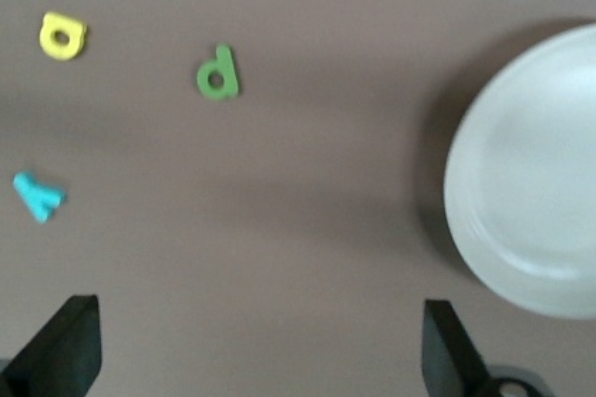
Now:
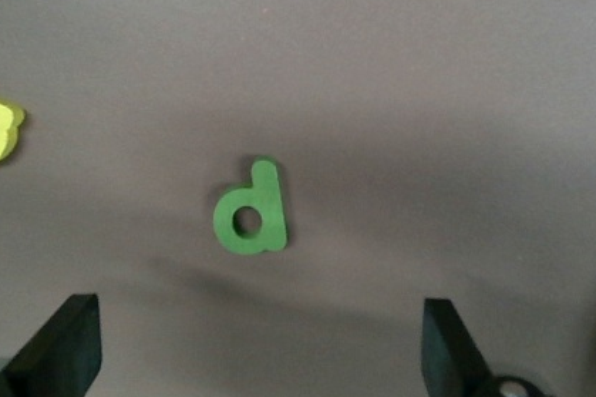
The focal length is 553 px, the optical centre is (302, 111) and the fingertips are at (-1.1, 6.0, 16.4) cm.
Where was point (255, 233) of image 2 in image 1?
[220, 87]
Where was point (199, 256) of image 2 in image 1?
[191, 102]
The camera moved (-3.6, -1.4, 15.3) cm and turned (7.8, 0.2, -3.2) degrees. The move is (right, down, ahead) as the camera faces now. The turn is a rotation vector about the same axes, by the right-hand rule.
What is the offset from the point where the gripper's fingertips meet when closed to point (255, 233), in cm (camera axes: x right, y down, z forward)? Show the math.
Match in image 1: (220, 87)
Lens distortion: small
With the camera's turn undone = (220, 87) rotated by (-7.8, -0.2, 3.2) degrees = (217, 158)
Parallax in y = 158 - 233 = -75 px
Pixels from centre = 158 - 111 = 47 px
Depth = (focal length × move down - pixels from centre × move ahead) / parallax = (553 × (-1.4) - 47 × 15.3) / (-75) = (-774.2 - 719.1) / (-75) = -1493.3 / (-75) = 19.9 cm
Right of the camera = (x - centre x) × depth / focal length = (255 - 302) × 19.9 / 553 = -1.7 cm
Down from the camera = (y - centre y) × depth / focal length = (233 - 111) × 19.9 / 553 = 4.4 cm
From the fingertips = (right, down, depth) - fingertips = (-1.7, 4.4, 19.9) - (-1.1, 6.0, 16.4) = (-0.6, -1.6, 3.5) cm
If I closed now, would that point be between the fingertips? no
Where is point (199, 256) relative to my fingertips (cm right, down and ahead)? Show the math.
Match in image 1: (191, 102)
Lens distortion: small
With the camera's turn undone = (191, 102) rotated by (-7.8, -0.2, 3.2) degrees = (187, 171)
Parallax in y = 171 - 256 = -85 px
Pixels from centre = 171 - 111 = 60 px
Depth = (focal length × move down - pixels from centre × move ahead) / parallax = (553 × (-1.4) - 60 × 15.3) / (-85) = (-774.2 - 918) / (-85) = -1692.2 / (-85) = 19.9 cm
Right of the camera = (x - centre x) × depth / focal length = (199 - 302) × 19.9 / 553 = -3.7 cm
Down from the camera = (y - centre y) × depth / focal length = (256 - 111) × 19.9 / 553 = 5.2 cm
From the fingertips = (right, down, depth) - fingertips = (-3.7, 5.2, 19.9) - (-1.1, 6.0, 16.4) = (-2.6, -0.8, 3.5) cm
If I closed now, would that point be between the fingertips? no
